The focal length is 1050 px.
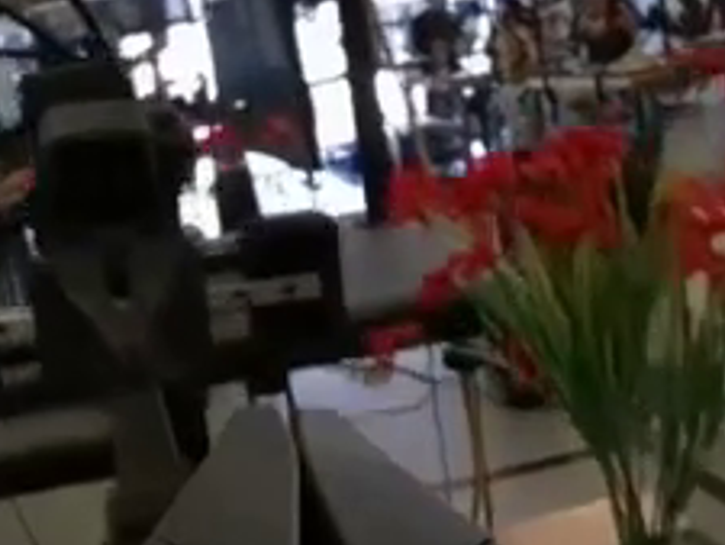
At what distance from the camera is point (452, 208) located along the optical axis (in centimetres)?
61.5

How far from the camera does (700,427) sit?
611 millimetres

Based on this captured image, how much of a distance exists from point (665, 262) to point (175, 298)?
0.305 metres

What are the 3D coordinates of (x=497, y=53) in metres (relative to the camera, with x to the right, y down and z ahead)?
(0.599, -1.014, 5.004)

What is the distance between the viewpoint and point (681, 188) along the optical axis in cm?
59.9

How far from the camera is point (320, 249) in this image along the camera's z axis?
17.53 inches

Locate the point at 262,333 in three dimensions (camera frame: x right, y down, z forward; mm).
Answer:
(-44, 26, 443)

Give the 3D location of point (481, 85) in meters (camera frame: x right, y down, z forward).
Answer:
(0.525, -0.865, 4.997)

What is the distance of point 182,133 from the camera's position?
0.443m

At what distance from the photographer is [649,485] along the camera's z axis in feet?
2.007

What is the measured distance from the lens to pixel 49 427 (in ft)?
3.520

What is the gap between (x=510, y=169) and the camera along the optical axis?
0.611 m

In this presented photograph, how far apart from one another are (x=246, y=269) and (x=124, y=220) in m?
0.057

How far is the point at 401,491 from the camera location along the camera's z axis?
0.086m

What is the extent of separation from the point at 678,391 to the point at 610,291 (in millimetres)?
66
